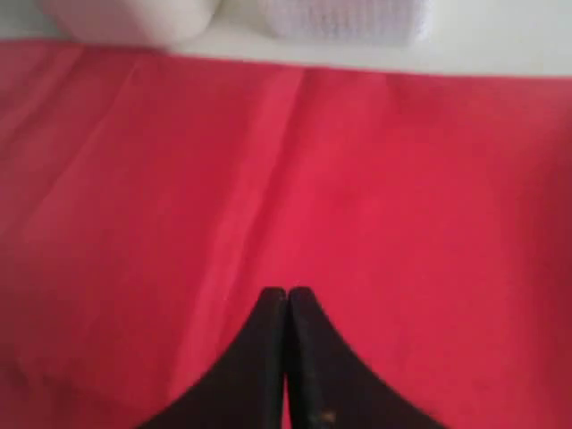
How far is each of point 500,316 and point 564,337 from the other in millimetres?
29

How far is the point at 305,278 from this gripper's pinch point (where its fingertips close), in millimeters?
134

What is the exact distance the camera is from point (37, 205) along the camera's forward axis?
1.019 ft

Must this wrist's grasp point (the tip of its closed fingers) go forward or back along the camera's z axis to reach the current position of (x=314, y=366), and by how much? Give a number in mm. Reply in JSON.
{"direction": "back", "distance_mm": 42}

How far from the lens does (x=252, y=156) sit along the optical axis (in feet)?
0.986

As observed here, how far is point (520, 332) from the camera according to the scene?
222 mm

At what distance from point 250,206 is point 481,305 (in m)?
0.143

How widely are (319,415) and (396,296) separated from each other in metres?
0.185

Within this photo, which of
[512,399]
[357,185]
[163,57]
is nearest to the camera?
[512,399]

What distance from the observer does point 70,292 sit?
27.5 cm

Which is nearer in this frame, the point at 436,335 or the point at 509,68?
the point at 436,335

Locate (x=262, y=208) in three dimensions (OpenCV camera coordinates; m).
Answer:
(-0.014, 0.007, 0.279)

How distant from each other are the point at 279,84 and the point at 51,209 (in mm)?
184

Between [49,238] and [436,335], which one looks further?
[49,238]

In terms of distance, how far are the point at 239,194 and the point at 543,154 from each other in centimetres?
18.6

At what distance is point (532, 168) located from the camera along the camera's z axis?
0.857ft

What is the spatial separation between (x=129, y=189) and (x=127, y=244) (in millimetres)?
41

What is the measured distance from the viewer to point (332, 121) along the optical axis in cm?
30.4

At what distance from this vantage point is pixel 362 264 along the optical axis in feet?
0.824

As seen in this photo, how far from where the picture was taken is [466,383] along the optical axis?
21.5 cm

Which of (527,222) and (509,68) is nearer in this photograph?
(527,222)

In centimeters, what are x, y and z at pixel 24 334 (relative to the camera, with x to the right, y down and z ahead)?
(-15.6, 8.2, 26.7)

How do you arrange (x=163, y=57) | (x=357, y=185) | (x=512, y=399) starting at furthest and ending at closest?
(x=163, y=57) → (x=357, y=185) → (x=512, y=399)

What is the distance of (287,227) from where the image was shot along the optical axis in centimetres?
27.0

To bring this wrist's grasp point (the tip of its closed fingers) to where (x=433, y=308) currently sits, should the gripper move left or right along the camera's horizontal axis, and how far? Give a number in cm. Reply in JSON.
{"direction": "right", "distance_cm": 7.7}

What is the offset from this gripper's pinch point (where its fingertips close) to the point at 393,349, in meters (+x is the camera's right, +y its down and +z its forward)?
(0.054, 0.044, 0.106)

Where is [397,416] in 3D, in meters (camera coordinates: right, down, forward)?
(0.016, 0.031, 0.064)
